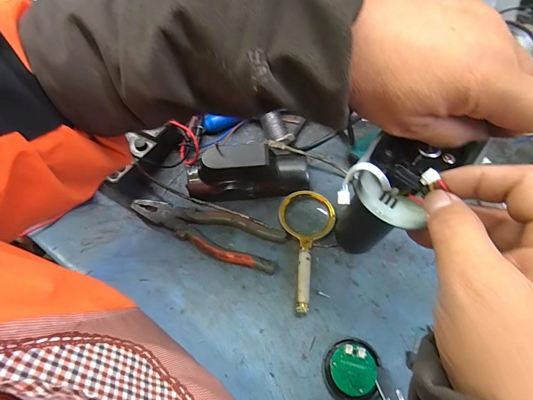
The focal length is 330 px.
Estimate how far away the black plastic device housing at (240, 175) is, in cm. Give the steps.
Edge pixels: (187, 176), (307, 166)
Physical size parallel to the image plane: about 15.5 cm
Size in the image = sqrt((307 - 187)^2 + (176 - 166)^2) = 120 px
Depth = focal length * physical size / size in the image = 330 * 15.5 / 120 = 42.6 cm
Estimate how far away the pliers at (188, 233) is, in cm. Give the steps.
Edge pixels: (131, 205), (277, 267)
Physical size parallel to the image plane: about 19.8 cm
Size in the image = sqrt((277 - 131)^2 + (267 - 205)^2) = 159 px
Depth = focal length * physical size / size in the image = 330 * 19.8 / 159 = 41.1 cm
